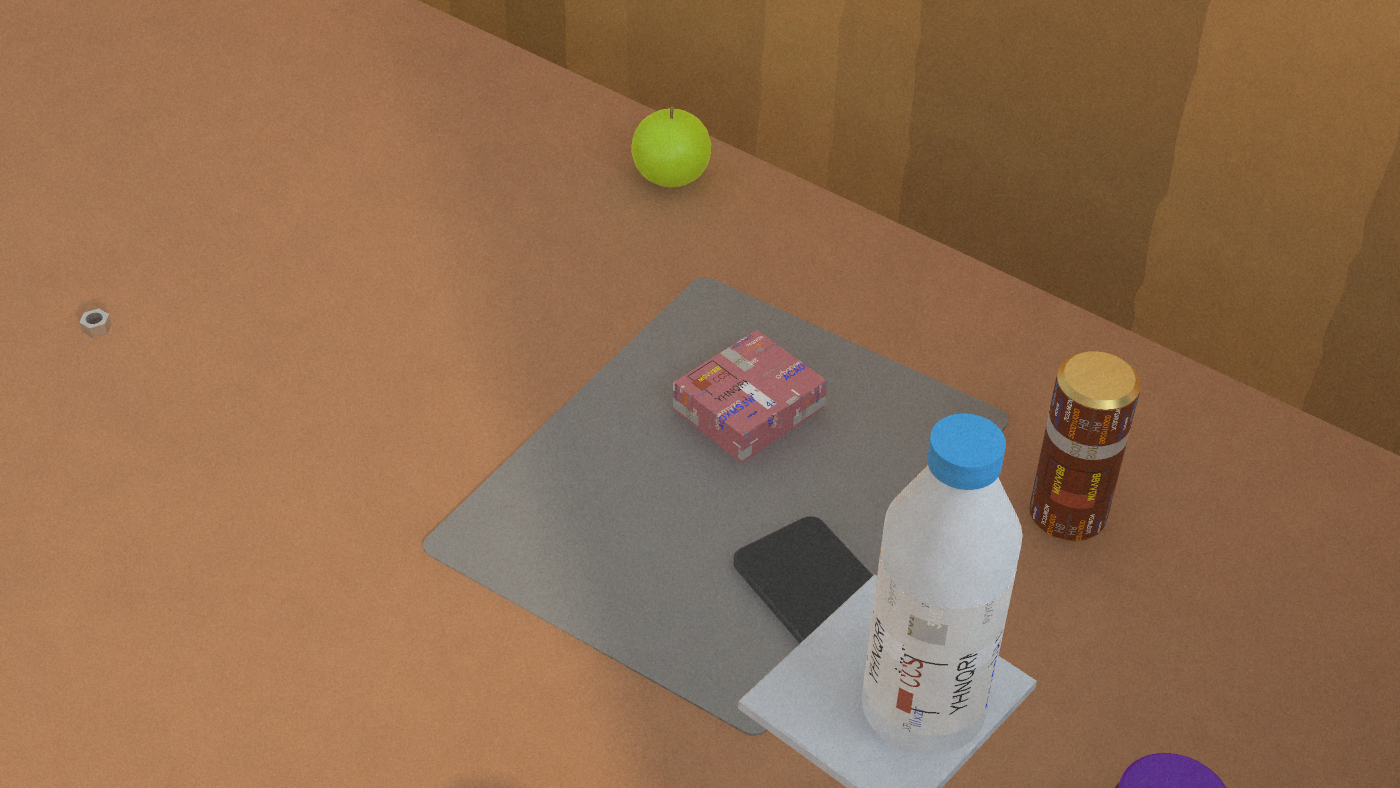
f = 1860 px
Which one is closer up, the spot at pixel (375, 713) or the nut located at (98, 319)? Closer: the spot at pixel (375, 713)
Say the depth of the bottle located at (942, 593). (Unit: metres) It's roughly 0.77 meters from the lens.
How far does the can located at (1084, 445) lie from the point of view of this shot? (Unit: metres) It's roughly 1.19 meters from the lens.
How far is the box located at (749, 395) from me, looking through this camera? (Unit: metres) About 1.32 meters from the camera.
